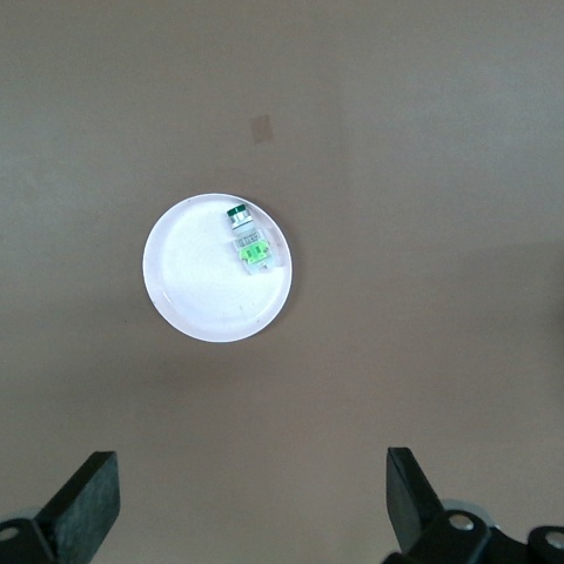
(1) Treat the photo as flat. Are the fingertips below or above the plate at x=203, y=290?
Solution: Below.
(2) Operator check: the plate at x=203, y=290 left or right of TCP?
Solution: Left.
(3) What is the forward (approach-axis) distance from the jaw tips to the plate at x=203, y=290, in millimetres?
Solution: 420 millimetres.
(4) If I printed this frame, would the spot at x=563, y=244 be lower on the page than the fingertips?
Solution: No.
